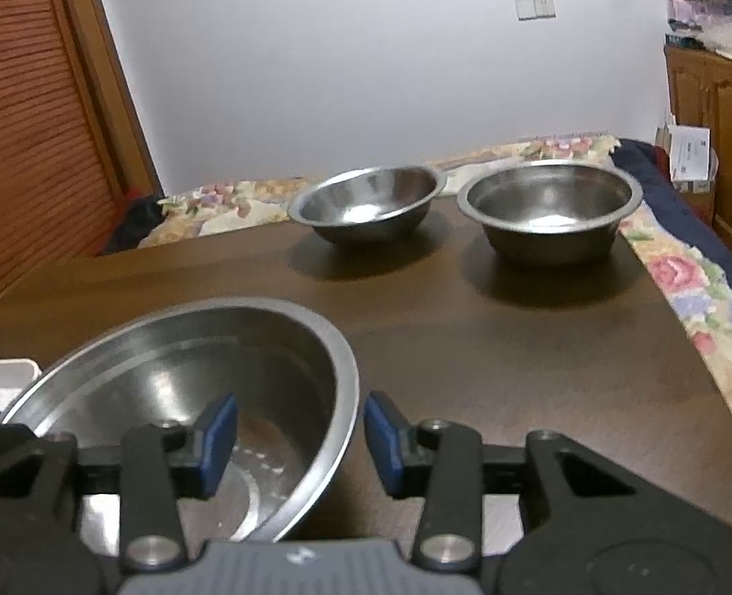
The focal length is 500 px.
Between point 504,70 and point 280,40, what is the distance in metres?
0.967

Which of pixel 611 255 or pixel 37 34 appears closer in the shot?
pixel 611 255

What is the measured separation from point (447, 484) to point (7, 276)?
121.9 centimetres

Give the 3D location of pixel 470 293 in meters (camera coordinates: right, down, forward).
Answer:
(0.065, -0.003, 0.304)

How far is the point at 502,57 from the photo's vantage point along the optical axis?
1.871m

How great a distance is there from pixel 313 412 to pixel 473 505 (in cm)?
11.0

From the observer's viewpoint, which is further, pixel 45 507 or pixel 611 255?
pixel 611 255

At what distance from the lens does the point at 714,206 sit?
1552mm

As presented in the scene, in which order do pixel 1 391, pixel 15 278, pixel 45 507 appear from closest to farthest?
pixel 45 507 < pixel 1 391 < pixel 15 278

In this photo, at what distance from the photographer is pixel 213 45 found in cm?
198.6

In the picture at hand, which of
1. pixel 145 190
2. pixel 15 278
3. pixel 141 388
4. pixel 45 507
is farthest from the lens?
pixel 145 190

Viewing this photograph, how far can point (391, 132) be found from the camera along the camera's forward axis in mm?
2107

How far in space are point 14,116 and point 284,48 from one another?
129.7 centimetres

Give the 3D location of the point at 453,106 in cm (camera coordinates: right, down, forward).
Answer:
(38.9, -80.6, 201.1)

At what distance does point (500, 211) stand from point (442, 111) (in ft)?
6.050

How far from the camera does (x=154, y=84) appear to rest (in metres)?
2.112

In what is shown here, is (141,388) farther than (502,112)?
No

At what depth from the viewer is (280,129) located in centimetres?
216.6

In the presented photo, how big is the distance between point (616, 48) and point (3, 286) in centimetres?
233.2

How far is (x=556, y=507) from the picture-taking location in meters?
0.068

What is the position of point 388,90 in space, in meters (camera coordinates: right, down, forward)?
(0.112, -0.880, 2.013)

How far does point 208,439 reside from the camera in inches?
3.85

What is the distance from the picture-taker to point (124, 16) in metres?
1.938
